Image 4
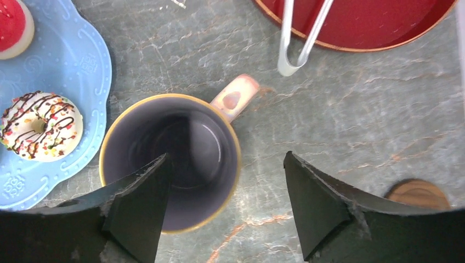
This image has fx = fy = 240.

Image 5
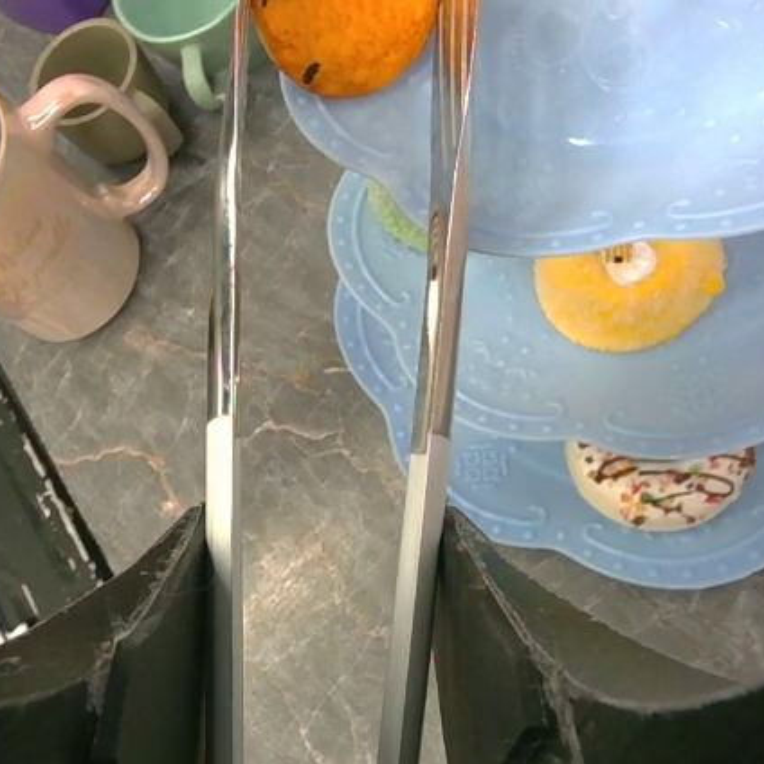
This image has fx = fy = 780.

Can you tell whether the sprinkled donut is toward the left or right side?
right
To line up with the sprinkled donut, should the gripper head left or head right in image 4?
left
